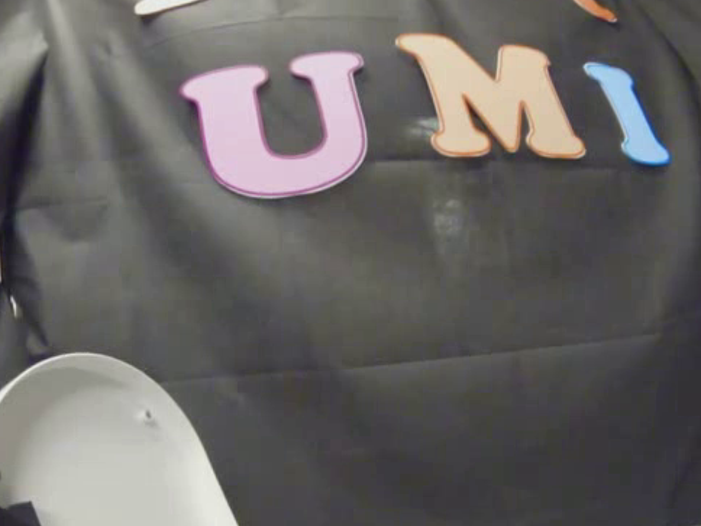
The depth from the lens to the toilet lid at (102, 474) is 36 centimeters.
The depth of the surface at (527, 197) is 79 centimeters.
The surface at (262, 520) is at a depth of 66 centimeters.
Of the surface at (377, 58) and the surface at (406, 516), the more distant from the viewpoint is the surface at (377, 58).
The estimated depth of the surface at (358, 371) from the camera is 72 centimeters.
